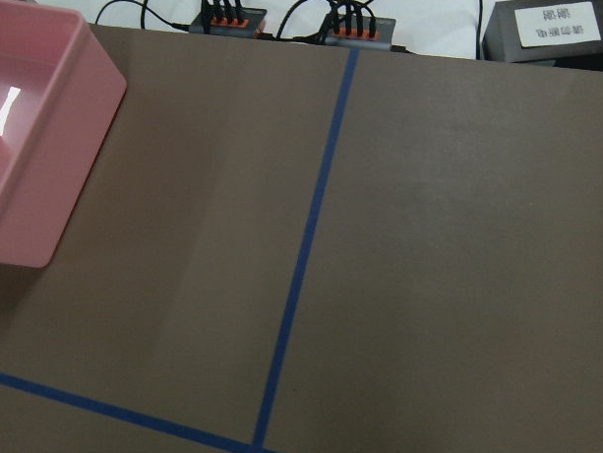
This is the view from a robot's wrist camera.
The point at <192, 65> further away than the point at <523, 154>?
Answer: yes
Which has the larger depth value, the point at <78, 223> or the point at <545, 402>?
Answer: point at <78, 223>
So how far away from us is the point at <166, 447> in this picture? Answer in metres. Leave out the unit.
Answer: 0.40
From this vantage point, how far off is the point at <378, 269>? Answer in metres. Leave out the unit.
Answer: 0.41
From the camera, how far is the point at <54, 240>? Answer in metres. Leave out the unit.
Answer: 0.46
